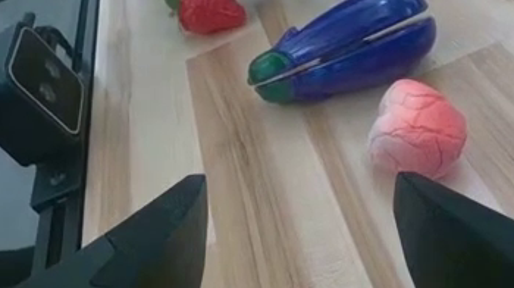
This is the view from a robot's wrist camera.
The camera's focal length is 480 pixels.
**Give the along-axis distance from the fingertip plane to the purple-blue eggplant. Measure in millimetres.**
75

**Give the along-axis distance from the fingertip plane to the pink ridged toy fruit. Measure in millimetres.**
34

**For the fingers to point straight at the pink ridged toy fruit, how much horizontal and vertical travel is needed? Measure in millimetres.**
right by 37, up by 1

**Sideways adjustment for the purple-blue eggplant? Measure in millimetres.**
right by 27

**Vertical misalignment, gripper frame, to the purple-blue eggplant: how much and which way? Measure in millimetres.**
up by 16

